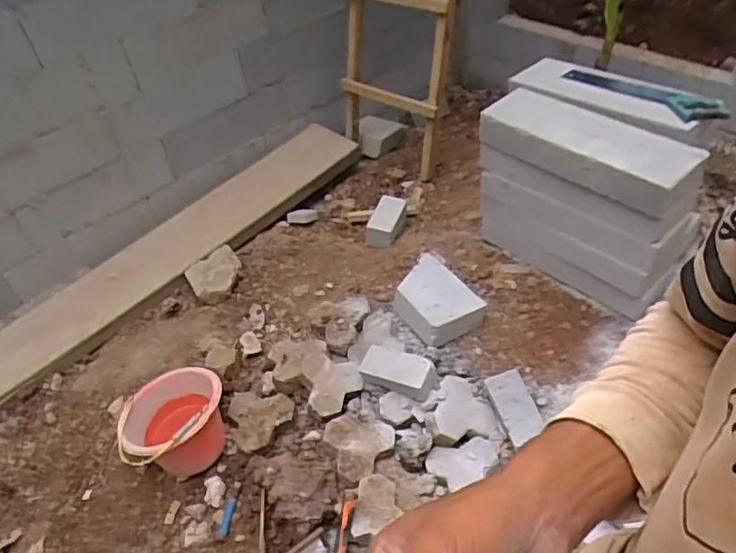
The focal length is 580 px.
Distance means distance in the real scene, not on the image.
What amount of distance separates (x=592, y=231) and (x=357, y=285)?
776 millimetres

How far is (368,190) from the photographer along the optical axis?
2457mm

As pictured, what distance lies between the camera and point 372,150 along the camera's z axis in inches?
104.66

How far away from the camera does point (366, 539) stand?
4.593ft

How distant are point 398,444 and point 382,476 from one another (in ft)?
0.34

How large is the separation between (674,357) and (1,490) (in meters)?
1.88

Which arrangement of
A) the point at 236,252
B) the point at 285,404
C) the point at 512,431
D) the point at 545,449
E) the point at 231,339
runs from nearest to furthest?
the point at 545,449
the point at 512,431
the point at 285,404
the point at 231,339
the point at 236,252

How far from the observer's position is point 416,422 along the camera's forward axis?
1589mm

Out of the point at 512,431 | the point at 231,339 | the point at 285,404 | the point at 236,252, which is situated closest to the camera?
the point at 512,431

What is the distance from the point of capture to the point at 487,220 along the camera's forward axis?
2012 mm

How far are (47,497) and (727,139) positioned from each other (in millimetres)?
2861

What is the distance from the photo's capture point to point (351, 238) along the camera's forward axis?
220.1 centimetres

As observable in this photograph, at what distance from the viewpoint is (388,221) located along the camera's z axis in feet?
7.06

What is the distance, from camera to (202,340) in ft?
6.38

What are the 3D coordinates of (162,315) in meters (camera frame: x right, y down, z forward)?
(-0.733, 0.139, 2.069)

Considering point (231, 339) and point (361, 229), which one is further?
point (361, 229)

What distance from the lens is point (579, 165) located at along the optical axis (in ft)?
4.86

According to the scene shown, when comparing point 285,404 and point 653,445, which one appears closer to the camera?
point 653,445

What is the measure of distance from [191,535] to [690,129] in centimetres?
175.8

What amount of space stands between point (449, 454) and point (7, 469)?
1295 mm

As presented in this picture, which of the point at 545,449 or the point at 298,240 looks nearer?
the point at 545,449

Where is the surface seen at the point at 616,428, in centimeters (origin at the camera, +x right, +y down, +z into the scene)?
(14.9, 9.1, 34.9)

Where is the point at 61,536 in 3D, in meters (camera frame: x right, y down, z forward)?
(-0.825, 0.700, 1.565)
